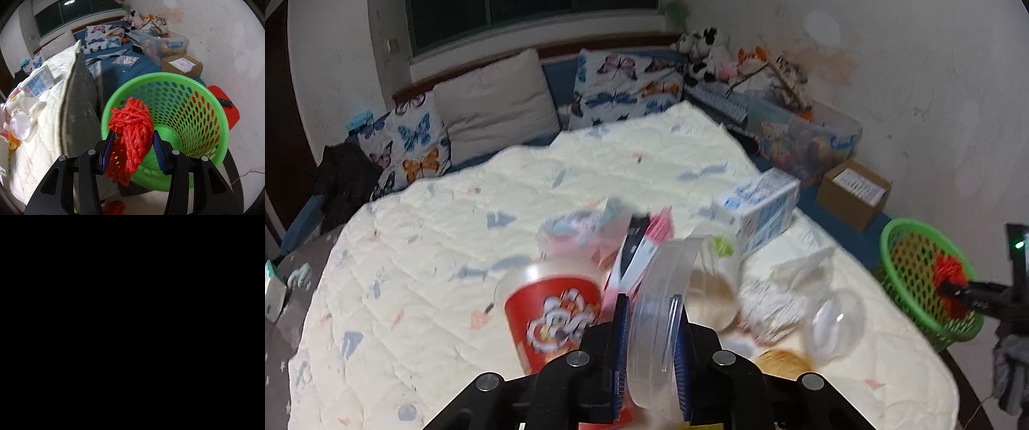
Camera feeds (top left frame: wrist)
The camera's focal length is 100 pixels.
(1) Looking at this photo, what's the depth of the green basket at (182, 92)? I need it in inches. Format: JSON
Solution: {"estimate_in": 10.4}
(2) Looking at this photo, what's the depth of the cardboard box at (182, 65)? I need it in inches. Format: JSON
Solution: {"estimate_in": 25.6}
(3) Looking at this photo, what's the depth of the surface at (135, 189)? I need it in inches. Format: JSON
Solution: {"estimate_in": 10.9}
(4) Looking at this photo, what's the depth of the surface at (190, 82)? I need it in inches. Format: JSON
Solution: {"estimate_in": 9.2}
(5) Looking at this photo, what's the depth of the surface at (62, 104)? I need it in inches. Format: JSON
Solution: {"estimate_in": 6.9}
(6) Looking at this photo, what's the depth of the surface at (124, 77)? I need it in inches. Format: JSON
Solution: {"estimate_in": 27.5}
